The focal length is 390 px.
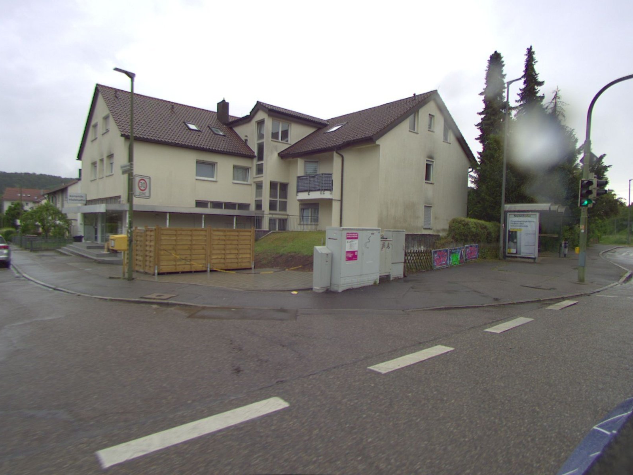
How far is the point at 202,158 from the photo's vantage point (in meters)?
24.3

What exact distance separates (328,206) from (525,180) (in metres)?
11.5

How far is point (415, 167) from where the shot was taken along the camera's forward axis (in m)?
23.4

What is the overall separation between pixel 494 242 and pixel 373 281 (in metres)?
11.9

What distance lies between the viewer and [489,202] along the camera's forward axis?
981 inches

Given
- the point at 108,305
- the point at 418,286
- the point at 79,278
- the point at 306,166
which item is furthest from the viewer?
the point at 306,166

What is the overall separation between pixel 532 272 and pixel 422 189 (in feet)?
34.5

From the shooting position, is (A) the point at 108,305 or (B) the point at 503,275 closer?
(A) the point at 108,305

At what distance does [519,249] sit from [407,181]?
6.77m

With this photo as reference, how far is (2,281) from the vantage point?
12.0 meters

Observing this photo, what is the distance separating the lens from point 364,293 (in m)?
9.83

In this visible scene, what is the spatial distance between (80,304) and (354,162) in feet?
54.8

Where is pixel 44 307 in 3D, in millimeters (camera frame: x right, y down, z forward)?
(-5578, 1381, 7703)

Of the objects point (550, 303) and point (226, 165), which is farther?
point (226, 165)

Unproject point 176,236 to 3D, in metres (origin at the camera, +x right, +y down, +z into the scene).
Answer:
(-4.71, -0.02, 12.91)

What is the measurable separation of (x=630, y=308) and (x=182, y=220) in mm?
21075

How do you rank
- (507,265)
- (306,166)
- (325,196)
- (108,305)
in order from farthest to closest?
(306,166) > (325,196) > (507,265) > (108,305)

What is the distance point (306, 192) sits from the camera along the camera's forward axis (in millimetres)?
23537

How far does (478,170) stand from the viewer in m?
26.2

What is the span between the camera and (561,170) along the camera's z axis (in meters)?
22.5

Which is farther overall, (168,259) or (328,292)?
(168,259)

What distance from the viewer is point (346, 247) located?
10.0 meters

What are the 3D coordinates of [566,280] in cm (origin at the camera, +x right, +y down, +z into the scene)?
(774, 129, 1278)
